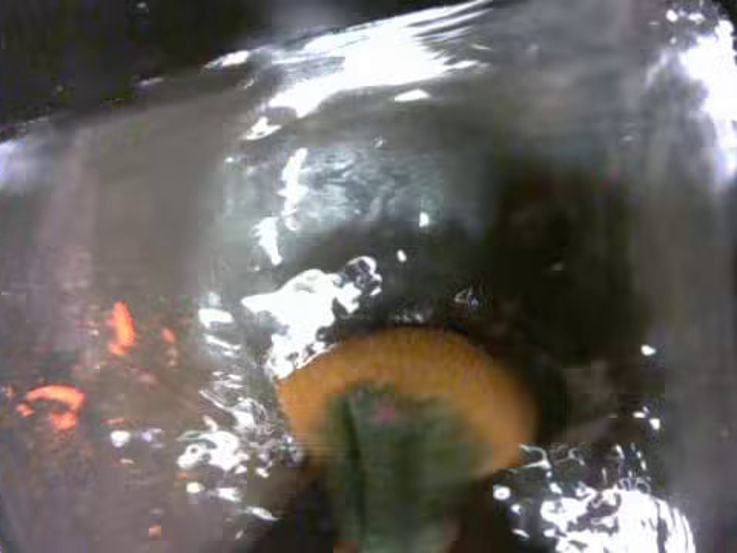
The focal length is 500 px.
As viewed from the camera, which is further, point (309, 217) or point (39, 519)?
point (39, 519)

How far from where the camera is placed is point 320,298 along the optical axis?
10.1cm

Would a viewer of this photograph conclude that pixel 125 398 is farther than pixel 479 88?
Yes

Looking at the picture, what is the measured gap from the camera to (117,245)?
0.351 ft

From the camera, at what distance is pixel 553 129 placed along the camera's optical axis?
0.088 m

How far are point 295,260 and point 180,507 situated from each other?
2.57 inches

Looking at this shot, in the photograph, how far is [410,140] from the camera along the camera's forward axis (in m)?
0.092

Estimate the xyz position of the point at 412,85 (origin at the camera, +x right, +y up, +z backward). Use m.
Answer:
(0.008, 0.035, -0.090)

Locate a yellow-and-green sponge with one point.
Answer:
(407, 413)

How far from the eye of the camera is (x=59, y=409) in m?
0.116

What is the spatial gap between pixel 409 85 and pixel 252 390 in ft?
0.228

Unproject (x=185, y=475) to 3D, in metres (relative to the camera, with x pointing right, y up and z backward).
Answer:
(-0.042, -0.045, -0.115)

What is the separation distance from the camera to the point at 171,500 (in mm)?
116

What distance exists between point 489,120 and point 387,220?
26 mm

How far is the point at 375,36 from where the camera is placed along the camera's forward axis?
0.089 m

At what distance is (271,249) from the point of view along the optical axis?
101 millimetres

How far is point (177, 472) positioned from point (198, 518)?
12 mm
